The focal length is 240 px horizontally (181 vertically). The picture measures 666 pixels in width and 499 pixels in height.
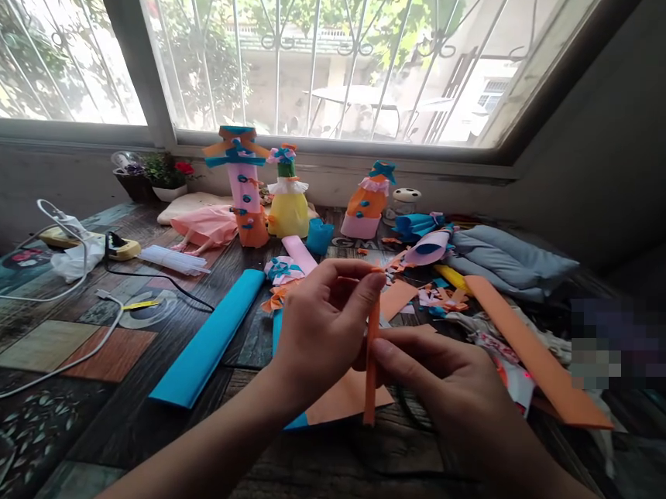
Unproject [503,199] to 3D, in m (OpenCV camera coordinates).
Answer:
(0.482, -0.192, 0.771)

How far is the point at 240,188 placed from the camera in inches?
16.08

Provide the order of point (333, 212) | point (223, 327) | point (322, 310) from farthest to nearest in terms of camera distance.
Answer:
point (333, 212) > point (223, 327) > point (322, 310)

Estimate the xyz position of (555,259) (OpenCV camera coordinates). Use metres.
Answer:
(0.401, 0.023, 0.511)

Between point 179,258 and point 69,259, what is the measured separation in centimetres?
19.4

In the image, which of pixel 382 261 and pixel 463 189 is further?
pixel 463 189

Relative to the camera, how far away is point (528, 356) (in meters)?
0.341

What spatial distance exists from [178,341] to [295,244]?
12.15 inches

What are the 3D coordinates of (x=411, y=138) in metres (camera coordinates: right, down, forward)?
(1.102, -2.134, 3.603)

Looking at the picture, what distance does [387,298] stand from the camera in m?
0.434

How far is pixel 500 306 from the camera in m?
0.412

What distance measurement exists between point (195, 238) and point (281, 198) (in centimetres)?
22.9

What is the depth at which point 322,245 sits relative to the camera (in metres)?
0.514

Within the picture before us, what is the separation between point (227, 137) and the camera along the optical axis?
34.3 centimetres

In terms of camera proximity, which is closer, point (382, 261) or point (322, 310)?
point (322, 310)

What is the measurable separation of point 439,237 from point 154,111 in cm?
80.1

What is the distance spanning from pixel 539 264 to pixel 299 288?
1.719 feet

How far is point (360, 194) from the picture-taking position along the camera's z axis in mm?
536

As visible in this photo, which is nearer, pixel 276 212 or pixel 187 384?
pixel 187 384

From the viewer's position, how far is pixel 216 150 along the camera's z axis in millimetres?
352

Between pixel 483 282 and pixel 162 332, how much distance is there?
52.0 centimetres

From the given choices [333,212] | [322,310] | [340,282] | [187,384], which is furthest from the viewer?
[333,212]

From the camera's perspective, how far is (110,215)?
1.859 ft
